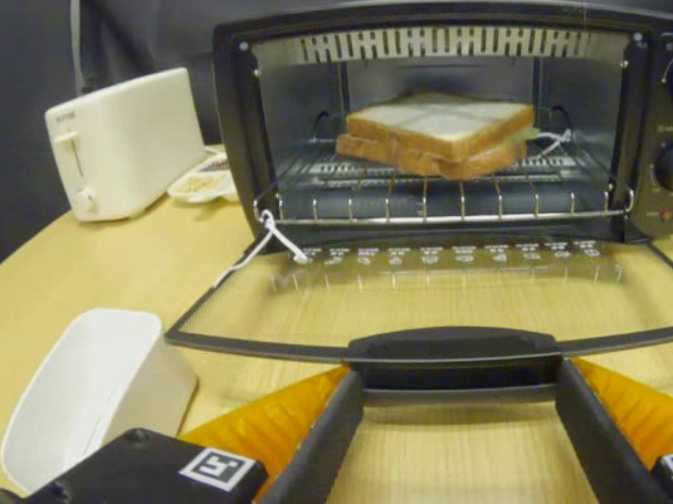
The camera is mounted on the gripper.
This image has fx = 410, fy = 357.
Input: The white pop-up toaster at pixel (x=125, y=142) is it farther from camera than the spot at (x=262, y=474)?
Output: yes
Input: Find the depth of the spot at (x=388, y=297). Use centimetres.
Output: 25.8 cm
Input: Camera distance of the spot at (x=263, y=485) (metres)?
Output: 0.085 m
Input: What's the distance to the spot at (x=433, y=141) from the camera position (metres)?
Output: 0.228 m
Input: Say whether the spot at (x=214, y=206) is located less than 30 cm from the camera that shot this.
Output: no
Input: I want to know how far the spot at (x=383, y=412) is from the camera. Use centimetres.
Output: 17.6 cm
